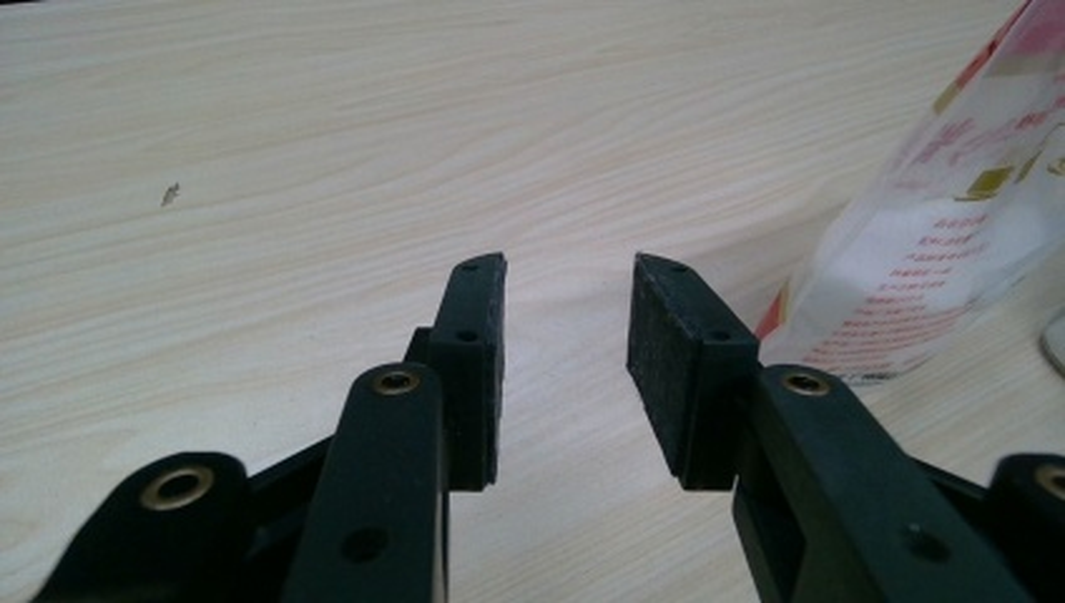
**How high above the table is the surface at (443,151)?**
0.000 metres.

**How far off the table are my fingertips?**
0.099 metres.

